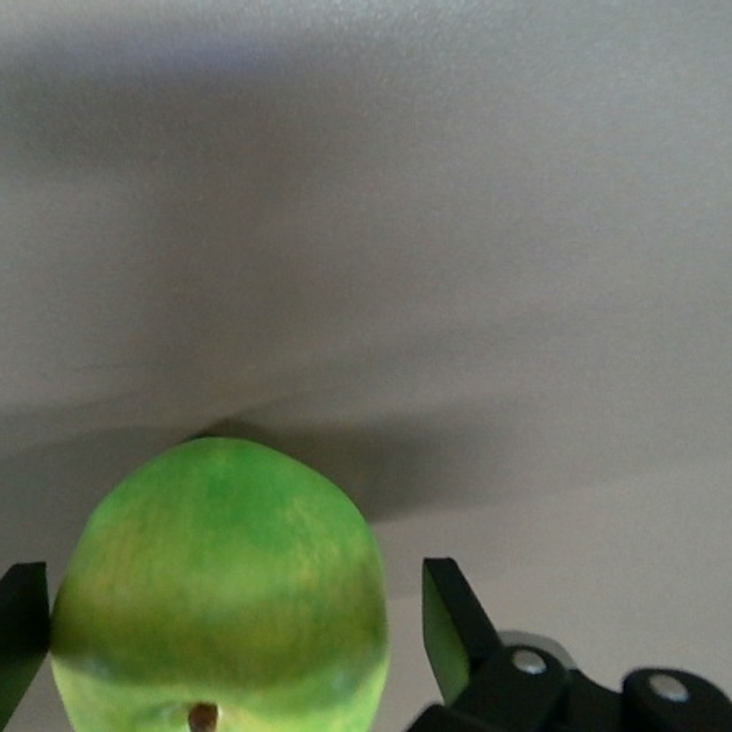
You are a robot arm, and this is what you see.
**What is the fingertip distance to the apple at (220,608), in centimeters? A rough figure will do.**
4 cm

